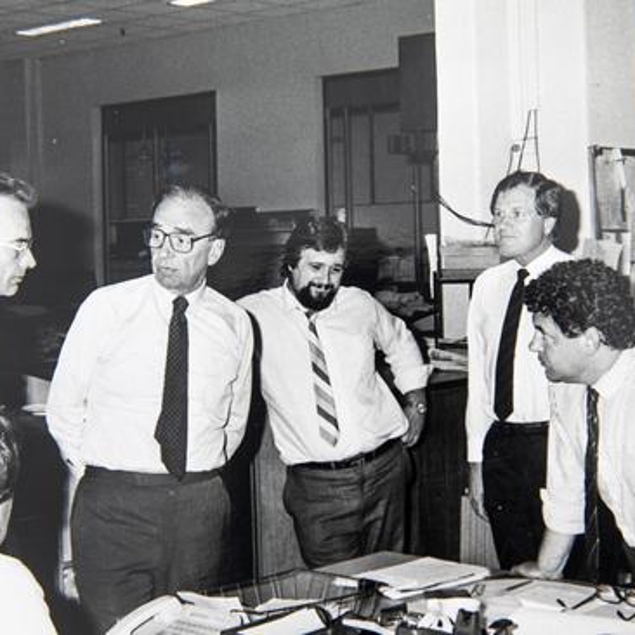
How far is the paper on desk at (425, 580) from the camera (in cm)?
250.8
